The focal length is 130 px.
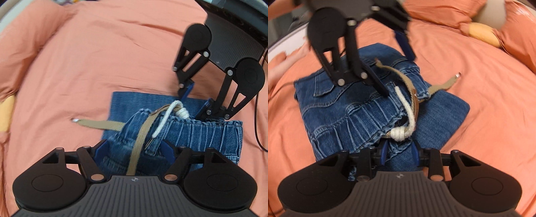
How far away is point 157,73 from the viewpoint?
25.4 centimetres

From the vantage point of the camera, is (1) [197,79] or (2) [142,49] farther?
(2) [142,49]

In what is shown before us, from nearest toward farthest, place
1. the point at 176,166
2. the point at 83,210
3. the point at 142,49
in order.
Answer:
1. the point at 83,210
2. the point at 176,166
3. the point at 142,49

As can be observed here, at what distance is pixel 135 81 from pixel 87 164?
0.705 feet

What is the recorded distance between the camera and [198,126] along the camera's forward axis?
0.150 metres

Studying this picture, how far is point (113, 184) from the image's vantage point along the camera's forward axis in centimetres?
5.6

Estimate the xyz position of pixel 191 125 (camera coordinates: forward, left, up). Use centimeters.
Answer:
(15.3, -7.0, -1.4)

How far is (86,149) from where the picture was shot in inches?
3.73

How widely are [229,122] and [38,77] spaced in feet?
2.030

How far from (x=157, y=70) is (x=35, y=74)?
1.783ft

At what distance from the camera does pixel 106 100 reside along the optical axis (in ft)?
0.866

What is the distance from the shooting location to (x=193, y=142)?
0.486 feet

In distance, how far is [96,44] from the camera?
349 millimetres

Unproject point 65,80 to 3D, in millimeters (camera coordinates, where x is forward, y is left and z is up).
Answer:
(329, 225, 108)

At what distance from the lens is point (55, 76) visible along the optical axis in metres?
0.352

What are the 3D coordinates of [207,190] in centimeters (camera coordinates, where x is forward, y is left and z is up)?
(4.7, -3.5, -3.8)

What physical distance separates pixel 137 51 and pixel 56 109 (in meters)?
0.272

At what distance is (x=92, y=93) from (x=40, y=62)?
17.34 inches

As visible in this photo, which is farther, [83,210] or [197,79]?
[197,79]

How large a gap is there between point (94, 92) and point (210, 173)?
28.0 centimetres

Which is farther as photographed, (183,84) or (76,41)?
(76,41)

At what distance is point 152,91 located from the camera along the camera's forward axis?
24.3 centimetres

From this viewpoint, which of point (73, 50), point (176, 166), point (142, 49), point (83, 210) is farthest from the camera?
point (73, 50)
